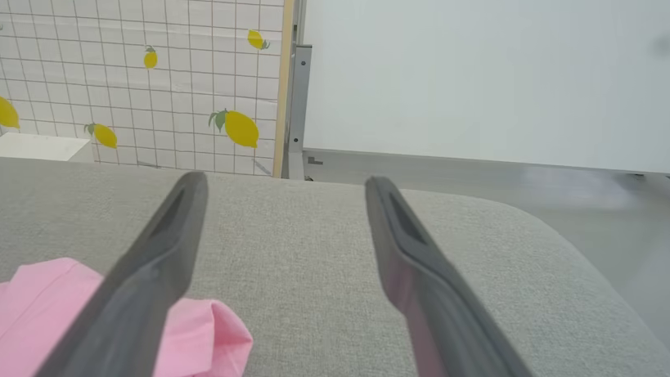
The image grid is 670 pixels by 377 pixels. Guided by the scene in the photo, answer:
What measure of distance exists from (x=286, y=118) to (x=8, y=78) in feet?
2.174

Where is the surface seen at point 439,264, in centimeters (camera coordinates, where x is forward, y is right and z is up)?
(8.3, 2.0, -1.4)

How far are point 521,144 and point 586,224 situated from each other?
24.0 centimetres

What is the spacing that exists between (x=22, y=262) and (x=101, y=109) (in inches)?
27.66

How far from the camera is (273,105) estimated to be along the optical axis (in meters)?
0.886

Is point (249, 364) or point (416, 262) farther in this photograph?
point (249, 364)

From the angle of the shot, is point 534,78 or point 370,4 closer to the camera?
point 370,4

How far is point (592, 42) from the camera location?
99.1cm

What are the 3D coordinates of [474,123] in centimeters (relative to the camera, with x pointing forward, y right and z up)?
(108.9, 35.3, 17.1)

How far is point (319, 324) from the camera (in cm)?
28.5

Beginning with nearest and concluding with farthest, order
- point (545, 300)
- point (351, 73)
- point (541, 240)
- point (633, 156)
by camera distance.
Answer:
point (545, 300) < point (541, 240) < point (351, 73) < point (633, 156)

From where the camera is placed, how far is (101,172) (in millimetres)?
410

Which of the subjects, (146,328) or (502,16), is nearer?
(146,328)

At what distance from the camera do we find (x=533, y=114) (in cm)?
108.3

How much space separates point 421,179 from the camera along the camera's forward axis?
1.170 m

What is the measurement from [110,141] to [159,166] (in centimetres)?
13.2

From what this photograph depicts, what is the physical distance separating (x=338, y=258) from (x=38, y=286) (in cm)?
21.8

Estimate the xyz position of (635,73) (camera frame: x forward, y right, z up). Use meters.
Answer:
(1.040, 0.711, 0.278)

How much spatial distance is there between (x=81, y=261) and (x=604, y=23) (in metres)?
1.134

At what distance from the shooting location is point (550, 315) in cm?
33.7

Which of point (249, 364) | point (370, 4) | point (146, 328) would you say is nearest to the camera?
point (146, 328)

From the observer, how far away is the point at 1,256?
281 mm

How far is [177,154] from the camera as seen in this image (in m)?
0.937
